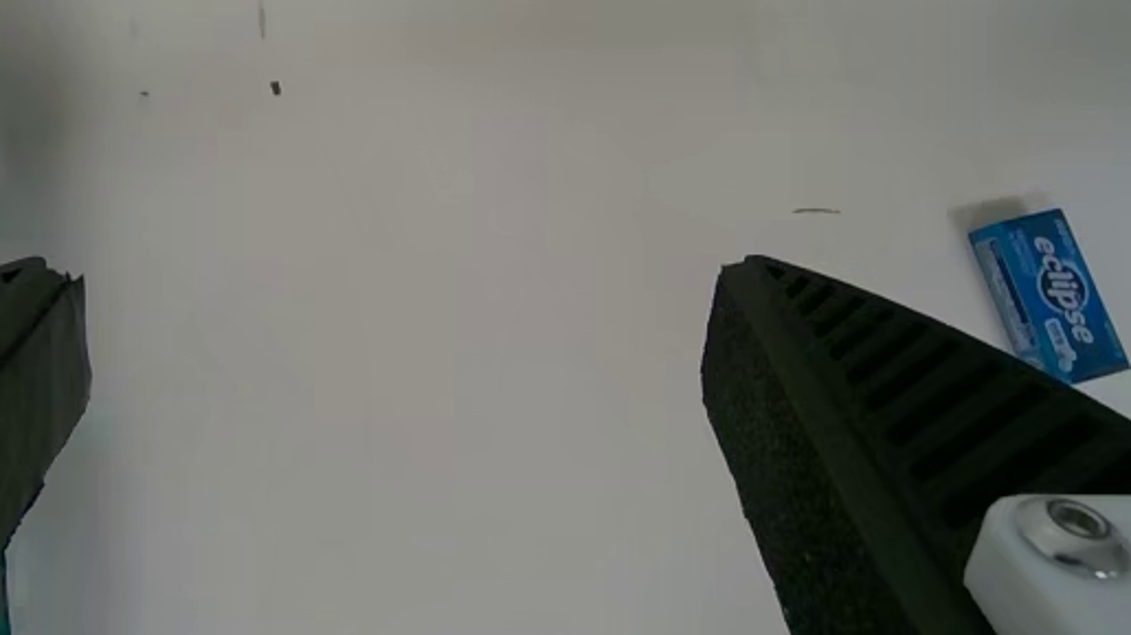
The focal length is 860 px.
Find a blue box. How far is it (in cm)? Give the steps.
Position in the image: (1037, 275)
Endpoints: (1015, 221), (1082, 381)
Size in pixels = √((1082 - 1015)² + (381 - 221)²) = 173 px
True size ≈ 7.3 cm
Depth = focal length × true size / size in pixels = 860 × 7.3 / 173 = 36.3 cm
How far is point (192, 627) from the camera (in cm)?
32.7
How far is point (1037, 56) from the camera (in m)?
0.433
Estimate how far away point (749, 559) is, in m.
0.355
